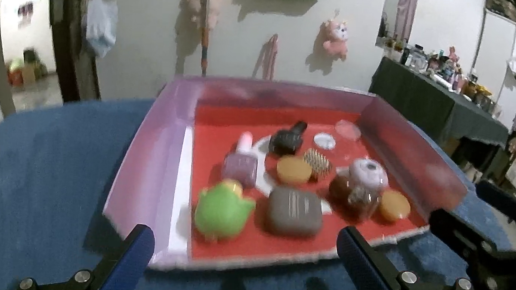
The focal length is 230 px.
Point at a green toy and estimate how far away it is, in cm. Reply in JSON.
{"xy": [222, 213], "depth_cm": 16.4}
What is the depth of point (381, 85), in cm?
129.3
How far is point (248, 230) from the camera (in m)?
0.189
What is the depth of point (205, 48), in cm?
104.2
